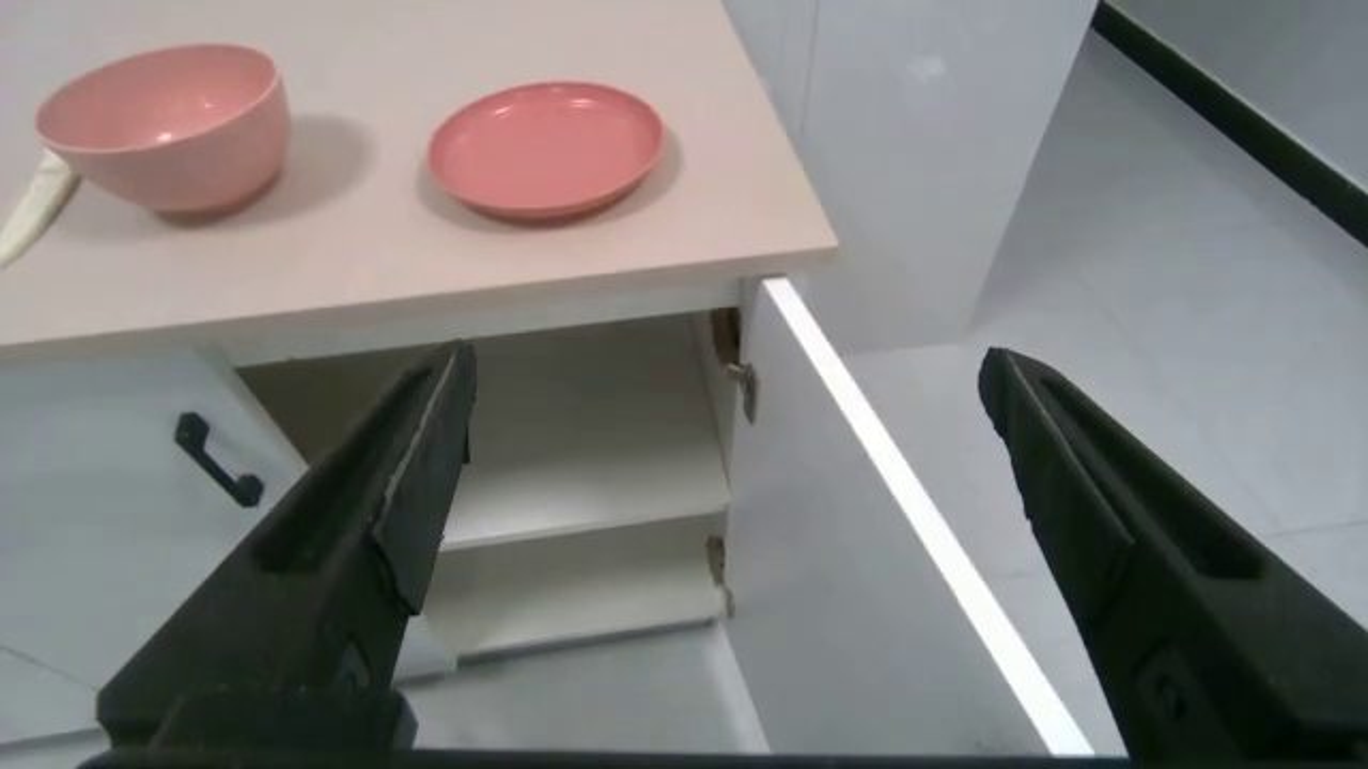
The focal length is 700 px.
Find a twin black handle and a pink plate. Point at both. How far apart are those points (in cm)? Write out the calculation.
Twin black handle: at (244, 488), depth ≈ 55.4 cm
Pink plate: at (548, 148), depth ≈ 54.9 cm
Offset across the image ≈ 36.3 cm
Depth offset = 55.4 − 54.9 = 0.5 cm
Straight-line distance = √(offset across the image² + depth offset²) = √(36.3² + 0.5²) = 36.3 cm
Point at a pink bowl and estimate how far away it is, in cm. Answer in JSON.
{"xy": [187, 159], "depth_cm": 43.3}
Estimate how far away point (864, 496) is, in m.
0.411
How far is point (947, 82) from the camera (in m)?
1.043
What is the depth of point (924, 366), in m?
1.390
